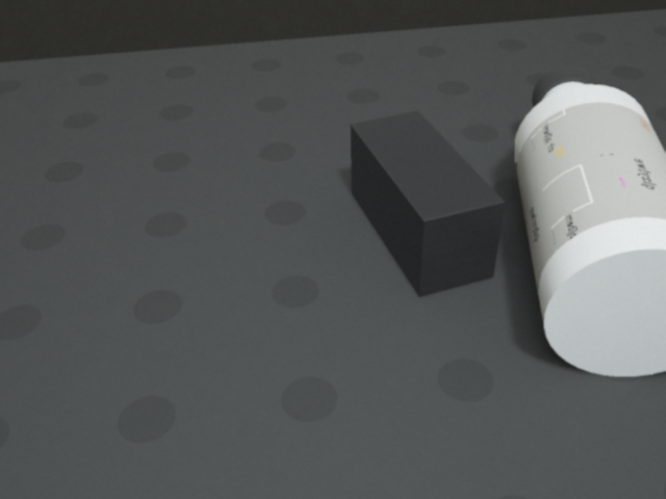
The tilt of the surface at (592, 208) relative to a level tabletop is 29 degrees.
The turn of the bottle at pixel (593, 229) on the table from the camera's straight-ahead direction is 8 degrees.
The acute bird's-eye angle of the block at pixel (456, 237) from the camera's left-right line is 71 degrees.
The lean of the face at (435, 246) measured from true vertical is 0 degrees.
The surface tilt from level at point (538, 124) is 52 degrees.
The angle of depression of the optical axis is 39 degrees.
